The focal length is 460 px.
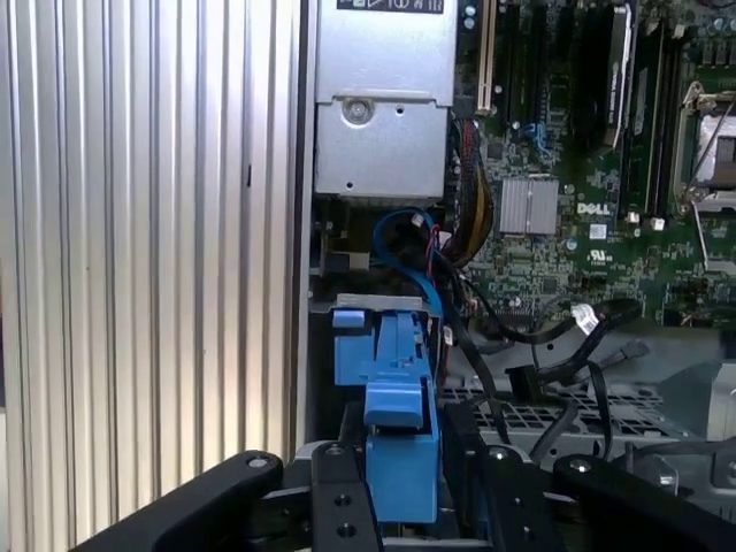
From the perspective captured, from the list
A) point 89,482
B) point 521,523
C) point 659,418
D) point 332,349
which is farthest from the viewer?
point 89,482

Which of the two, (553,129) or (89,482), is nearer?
(553,129)

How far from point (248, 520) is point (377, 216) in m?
0.227

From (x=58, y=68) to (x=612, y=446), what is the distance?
52.2 cm

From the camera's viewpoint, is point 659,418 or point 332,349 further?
point 659,418

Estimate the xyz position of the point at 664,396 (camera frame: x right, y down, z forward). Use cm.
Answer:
(22.5, 8.8, 34.3)

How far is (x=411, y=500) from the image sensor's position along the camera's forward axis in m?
0.133

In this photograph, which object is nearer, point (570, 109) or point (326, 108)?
point (326, 108)

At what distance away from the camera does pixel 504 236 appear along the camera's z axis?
364 mm

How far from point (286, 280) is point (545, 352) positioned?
232 millimetres

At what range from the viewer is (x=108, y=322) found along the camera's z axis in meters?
0.407

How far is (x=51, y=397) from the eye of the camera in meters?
0.413

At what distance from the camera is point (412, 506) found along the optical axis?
13.2cm

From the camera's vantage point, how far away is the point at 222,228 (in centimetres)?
39.5

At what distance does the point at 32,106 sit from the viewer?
15.24 inches

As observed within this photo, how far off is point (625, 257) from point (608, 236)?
2.2cm

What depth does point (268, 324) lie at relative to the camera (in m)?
0.402

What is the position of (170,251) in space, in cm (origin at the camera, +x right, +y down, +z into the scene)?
(-17.4, -2.7, 39.7)

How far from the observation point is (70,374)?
0.413 meters

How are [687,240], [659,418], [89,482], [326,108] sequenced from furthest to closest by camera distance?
[89,482] > [687,240] > [659,418] > [326,108]

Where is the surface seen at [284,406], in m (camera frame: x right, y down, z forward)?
(-0.076, 0.113, 0.409)

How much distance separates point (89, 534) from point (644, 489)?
0.501 metres

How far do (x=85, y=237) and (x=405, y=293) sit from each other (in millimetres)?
298
